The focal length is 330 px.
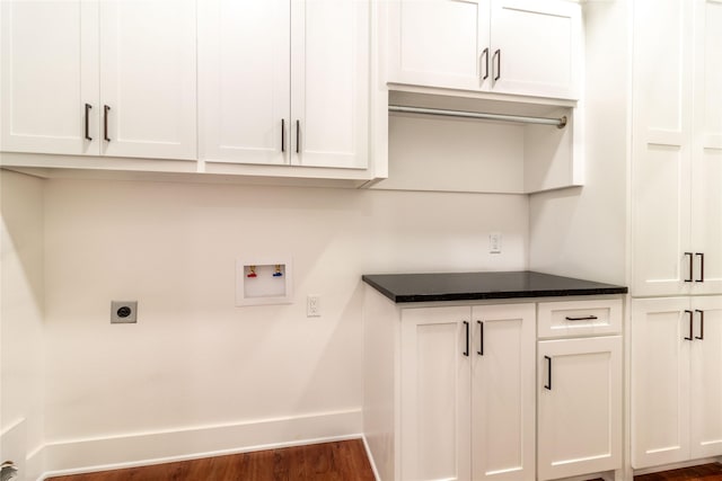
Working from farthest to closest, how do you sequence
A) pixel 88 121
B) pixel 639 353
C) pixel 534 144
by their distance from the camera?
1. pixel 534 144
2. pixel 639 353
3. pixel 88 121

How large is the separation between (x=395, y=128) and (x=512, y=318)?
3.95 ft

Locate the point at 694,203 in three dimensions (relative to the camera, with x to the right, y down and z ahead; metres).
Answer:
(1.59, -0.18, 1.60)

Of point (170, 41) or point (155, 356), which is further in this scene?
point (155, 356)

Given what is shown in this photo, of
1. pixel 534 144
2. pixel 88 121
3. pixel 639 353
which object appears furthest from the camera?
pixel 534 144

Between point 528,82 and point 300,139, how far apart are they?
118cm

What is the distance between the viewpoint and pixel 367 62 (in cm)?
154

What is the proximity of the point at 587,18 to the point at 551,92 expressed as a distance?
0.47 m

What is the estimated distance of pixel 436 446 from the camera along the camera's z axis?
140 cm

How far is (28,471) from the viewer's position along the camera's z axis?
5.00 ft

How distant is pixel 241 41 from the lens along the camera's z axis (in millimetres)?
1434

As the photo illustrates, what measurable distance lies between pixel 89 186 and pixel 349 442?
1.94 metres

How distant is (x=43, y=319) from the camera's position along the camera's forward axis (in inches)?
64.7

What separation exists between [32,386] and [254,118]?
1.64 m

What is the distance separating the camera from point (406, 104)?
181 cm

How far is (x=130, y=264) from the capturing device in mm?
1720

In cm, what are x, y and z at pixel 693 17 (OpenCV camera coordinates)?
(156, -105, 157)

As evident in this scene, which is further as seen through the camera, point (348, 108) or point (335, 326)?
point (335, 326)

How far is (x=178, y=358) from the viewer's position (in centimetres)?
178

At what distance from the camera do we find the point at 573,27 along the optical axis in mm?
1731

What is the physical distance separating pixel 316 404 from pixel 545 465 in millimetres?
1169

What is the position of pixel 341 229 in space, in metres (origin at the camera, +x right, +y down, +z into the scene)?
(-0.11, -0.07, 1.94)

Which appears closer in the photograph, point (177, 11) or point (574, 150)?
point (177, 11)
